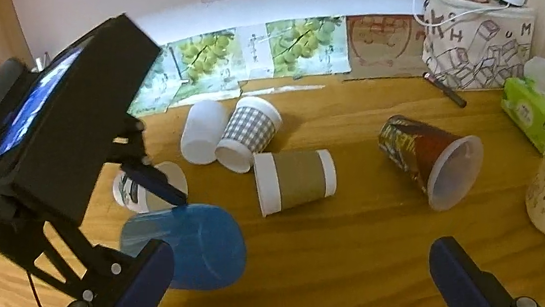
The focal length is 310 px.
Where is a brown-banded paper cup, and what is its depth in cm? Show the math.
Position in the image: (296, 181)
Edges: (256, 186), (335, 171)
Size in pixels = sqrt((335 - 256)^2 + (186 - 171)^2) = 80 px
Real size ≈ 8.5 cm
Distance from the camera = focal length * real size / size in pixels = 310 * 8.5 / 80 = 32.9 cm
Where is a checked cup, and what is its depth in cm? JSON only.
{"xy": [249, 131], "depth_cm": 38.1}
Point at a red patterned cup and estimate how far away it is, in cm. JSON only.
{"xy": [432, 161], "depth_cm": 28.6}
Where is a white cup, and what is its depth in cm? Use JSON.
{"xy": [201, 131], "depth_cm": 40.0}
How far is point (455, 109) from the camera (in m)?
0.456
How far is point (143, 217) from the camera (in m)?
0.213
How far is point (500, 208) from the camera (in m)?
0.305
